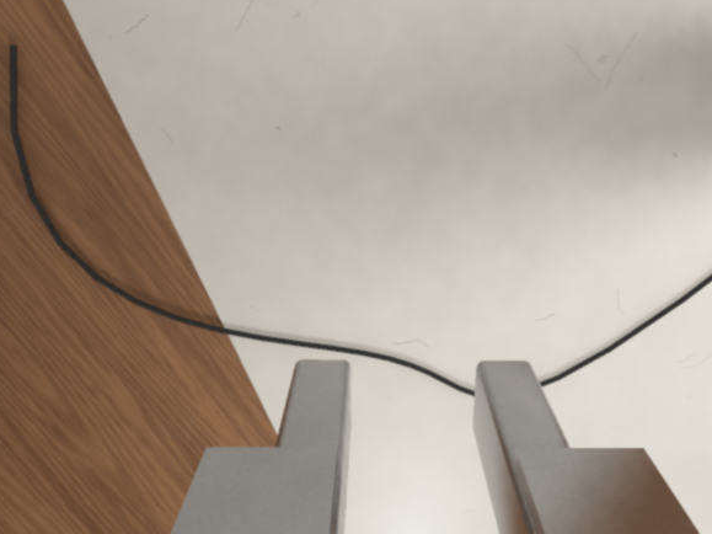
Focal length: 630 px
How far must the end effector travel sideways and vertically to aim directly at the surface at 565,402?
Right by 3.7 inches / down by 4.3 inches
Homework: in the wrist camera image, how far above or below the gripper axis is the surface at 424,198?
Up by 0.3 inches
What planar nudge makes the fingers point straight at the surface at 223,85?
Left by 3.1 inches / up by 2.5 inches
